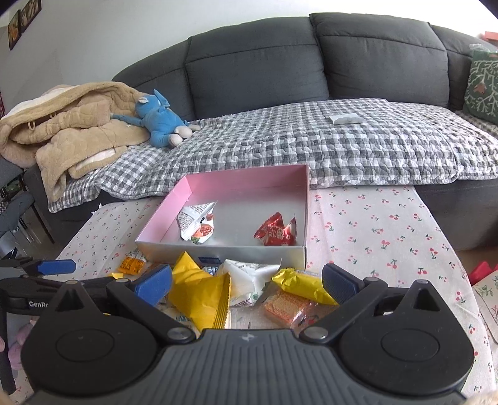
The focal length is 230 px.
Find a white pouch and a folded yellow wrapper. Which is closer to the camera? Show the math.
White pouch: at (249, 274), depth ≈ 23.1 cm
Folded yellow wrapper: at (202, 288), depth ≈ 19.3 cm
Depths: 19.3 < 23.1
Closer to the camera: folded yellow wrapper
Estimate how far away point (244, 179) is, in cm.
44.4
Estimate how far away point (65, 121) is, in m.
0.689
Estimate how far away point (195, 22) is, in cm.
88.2
